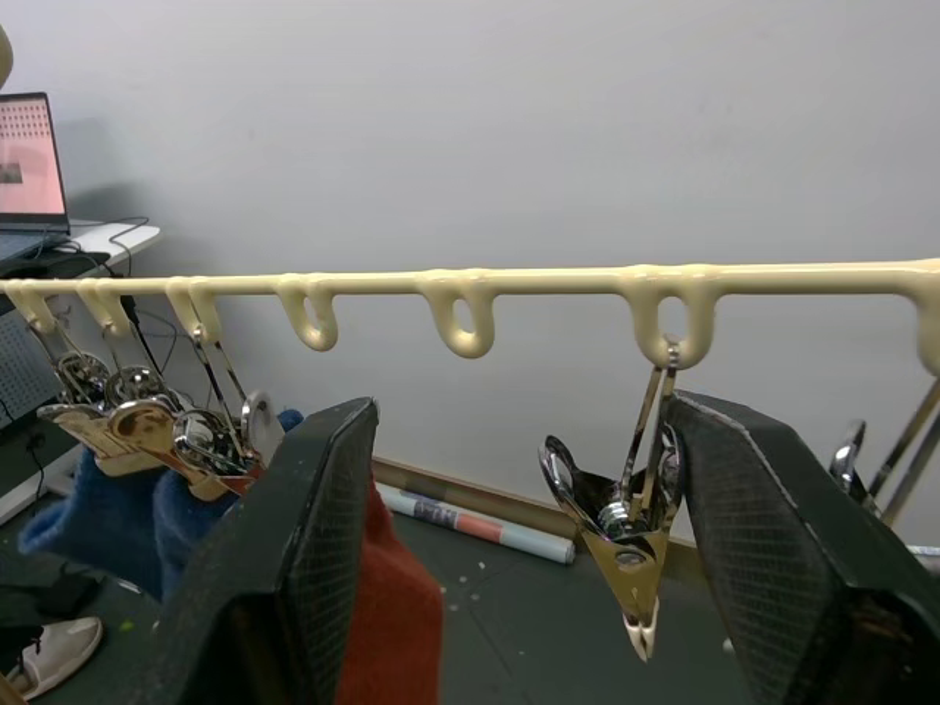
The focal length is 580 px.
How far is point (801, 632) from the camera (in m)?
0.06
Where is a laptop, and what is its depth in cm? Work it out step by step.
Pixel: (37, 172)
Edge pixels: (34, 93), (34, 251)
Span in the image = 251 - 93 = 158 px
Physical span ~ 25.8 cm
Depth = focal length * physical span / span in the image = 580 * 25.8 / 158 = 94.7 cm
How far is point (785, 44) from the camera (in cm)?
60.0
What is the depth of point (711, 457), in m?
0.09
